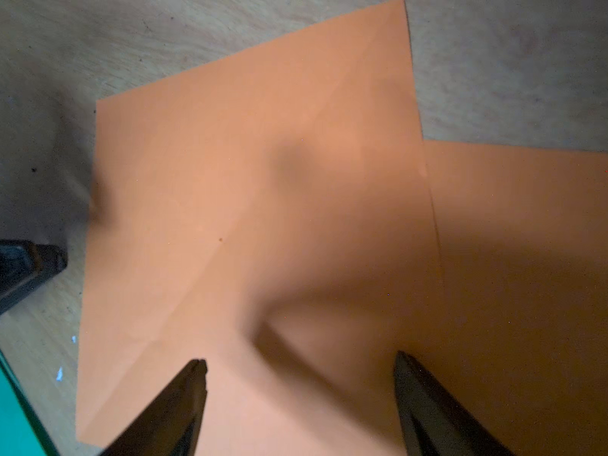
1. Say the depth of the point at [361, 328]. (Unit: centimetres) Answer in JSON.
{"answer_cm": 10.5}
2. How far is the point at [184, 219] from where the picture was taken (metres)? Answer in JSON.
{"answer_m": 0.132}
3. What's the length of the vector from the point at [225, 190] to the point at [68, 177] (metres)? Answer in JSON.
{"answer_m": 0.120}
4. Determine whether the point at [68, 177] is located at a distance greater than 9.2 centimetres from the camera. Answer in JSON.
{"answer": true}
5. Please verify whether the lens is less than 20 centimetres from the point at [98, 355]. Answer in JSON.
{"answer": true}
